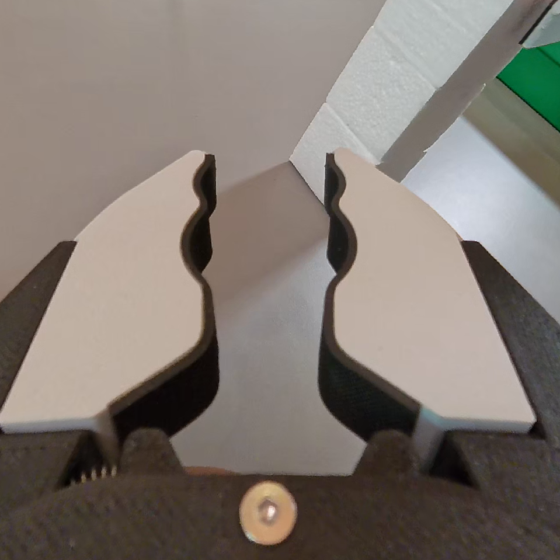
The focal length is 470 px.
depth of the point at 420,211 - 101 millimeters.
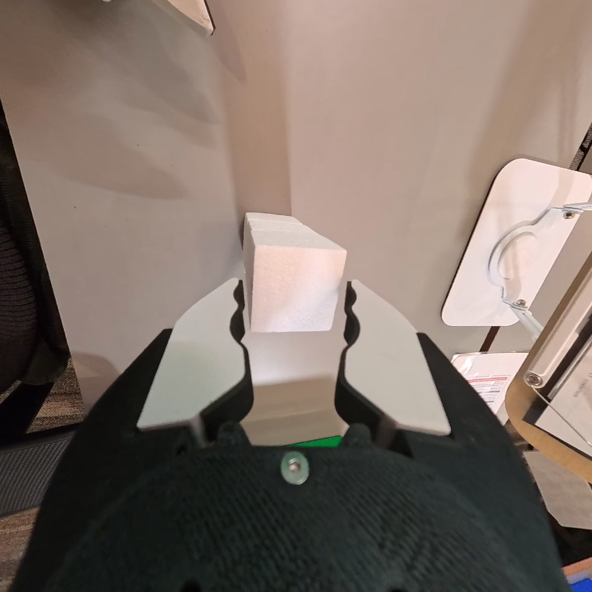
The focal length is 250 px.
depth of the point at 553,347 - 224 millimeters.
